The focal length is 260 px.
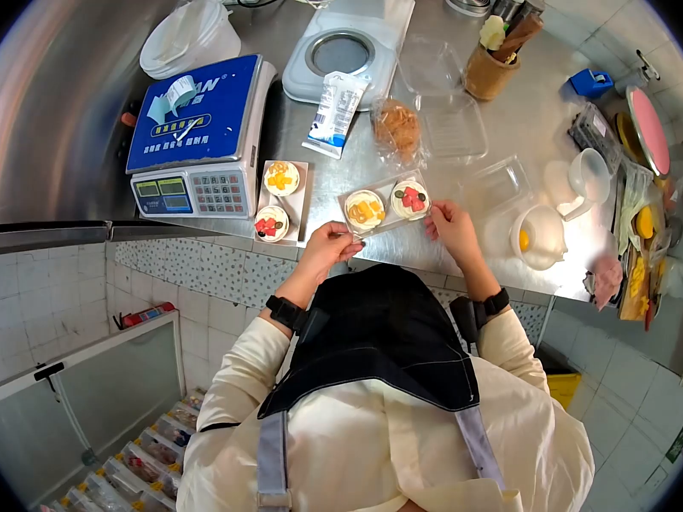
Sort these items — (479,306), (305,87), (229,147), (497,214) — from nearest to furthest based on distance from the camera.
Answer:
(479,306), (229,147), (305,87), (497,214)

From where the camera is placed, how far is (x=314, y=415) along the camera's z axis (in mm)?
185

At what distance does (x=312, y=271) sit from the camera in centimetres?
40.3

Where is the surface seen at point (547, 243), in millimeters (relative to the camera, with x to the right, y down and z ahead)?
(415, -27, 408)

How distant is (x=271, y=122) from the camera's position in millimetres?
506

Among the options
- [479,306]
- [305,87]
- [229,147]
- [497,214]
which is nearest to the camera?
[479,306]

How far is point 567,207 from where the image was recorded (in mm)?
433

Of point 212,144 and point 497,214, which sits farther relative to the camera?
point 497,214

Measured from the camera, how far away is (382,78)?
418mm

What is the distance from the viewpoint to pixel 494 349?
1.053 feet

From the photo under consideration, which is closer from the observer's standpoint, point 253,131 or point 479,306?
point 479,306

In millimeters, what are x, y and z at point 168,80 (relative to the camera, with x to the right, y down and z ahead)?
(-385, -395, 390)

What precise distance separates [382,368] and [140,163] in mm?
578

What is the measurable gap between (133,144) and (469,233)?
69.6cm

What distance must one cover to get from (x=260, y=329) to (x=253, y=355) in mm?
40

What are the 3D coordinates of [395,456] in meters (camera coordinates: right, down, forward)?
(0.040, 0.149, 0.149)

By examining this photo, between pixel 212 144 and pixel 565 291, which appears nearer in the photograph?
pixel 212 144

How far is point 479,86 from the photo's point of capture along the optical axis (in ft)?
1.268

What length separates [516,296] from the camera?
1137 mm

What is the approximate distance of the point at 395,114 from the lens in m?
0.403

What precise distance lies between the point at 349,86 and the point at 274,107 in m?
0.185

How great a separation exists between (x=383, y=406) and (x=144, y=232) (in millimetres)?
695

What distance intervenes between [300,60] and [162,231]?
52.5 cm
